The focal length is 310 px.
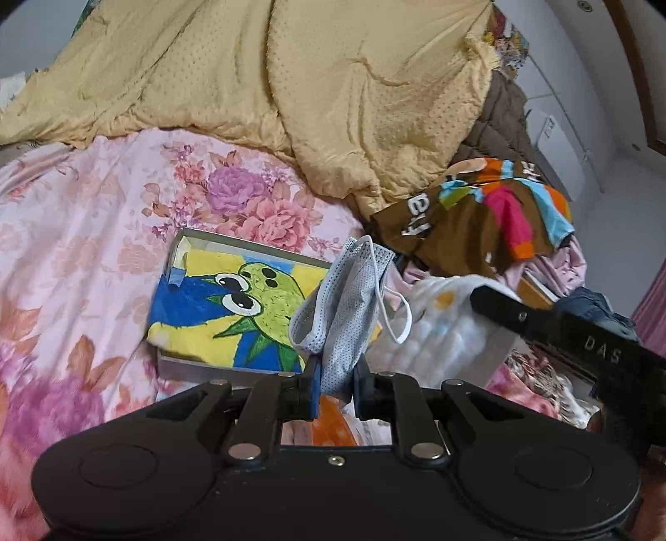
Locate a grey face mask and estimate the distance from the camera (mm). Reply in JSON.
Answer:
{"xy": [346, 308], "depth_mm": 139}

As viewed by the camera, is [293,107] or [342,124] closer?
[293,107]

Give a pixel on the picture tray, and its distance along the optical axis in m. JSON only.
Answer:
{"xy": [200, 366], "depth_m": 0.261}

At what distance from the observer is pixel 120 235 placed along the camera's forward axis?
342 mm

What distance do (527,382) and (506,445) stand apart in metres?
0.49

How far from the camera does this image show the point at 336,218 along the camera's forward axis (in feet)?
2.25

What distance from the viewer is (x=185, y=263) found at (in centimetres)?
40.9

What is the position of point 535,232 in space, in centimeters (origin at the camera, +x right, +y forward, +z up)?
(44.7, 59.5, 12.6)

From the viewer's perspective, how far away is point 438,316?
210 mm

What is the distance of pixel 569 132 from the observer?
5.013ft

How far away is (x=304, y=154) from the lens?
0.63 metres

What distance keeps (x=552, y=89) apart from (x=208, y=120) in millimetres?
1955

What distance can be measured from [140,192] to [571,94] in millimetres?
2381

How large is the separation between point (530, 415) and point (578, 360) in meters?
0.08

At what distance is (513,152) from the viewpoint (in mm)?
761

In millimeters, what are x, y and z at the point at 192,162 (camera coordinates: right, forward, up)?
(-271, 504, 233)

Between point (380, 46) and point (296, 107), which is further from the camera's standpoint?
point (380, 46)

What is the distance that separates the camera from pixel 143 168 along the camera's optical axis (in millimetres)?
423

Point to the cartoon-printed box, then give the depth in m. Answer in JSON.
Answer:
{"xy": [217, 308], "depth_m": 0.380}

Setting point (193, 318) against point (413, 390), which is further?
point (193, 318)
